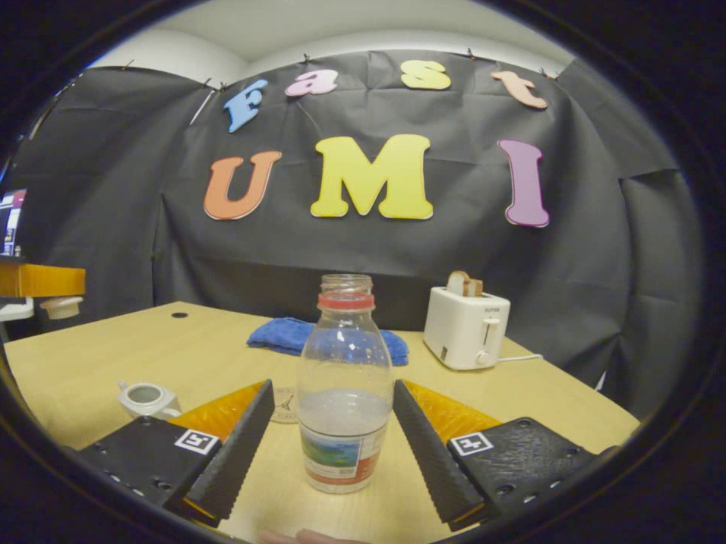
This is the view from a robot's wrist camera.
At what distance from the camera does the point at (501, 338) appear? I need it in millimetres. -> 426 mm.
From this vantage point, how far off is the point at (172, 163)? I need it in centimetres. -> 85.9 cm.
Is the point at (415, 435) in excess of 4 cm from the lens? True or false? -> True.
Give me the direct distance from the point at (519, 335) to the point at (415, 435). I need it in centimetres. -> 70.9 cm.
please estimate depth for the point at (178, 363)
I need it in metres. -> 0.314 m.
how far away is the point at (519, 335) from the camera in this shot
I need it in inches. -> 24.2 in.
